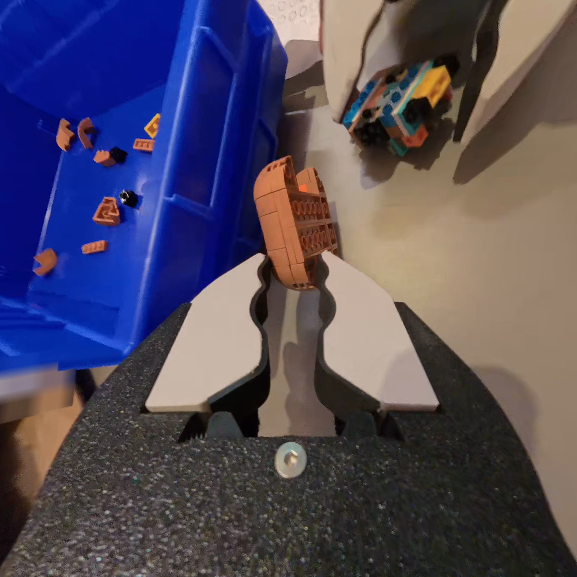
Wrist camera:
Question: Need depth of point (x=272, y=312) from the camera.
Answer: 7.7 inches

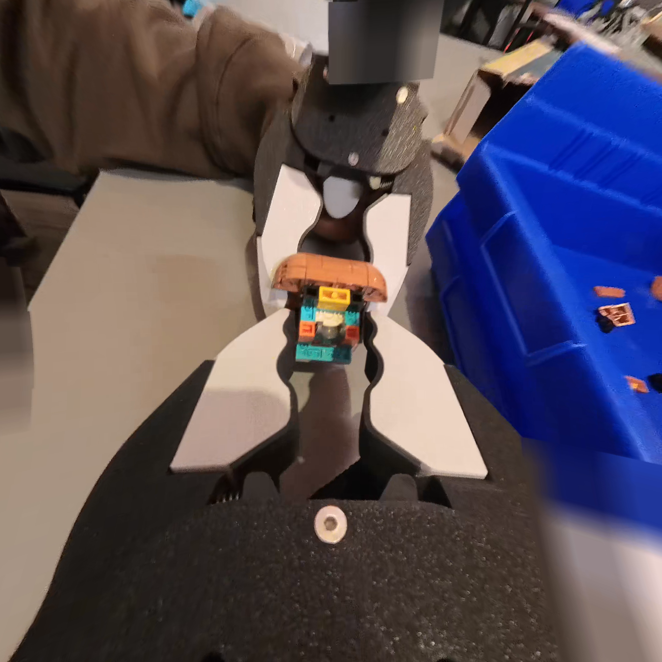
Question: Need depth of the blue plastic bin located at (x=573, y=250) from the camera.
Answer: 9.8 inches

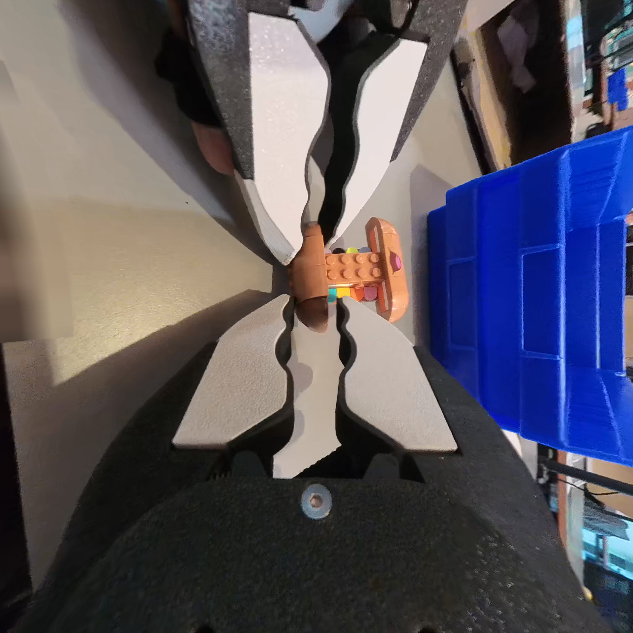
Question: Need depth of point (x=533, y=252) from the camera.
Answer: 7.3 inches

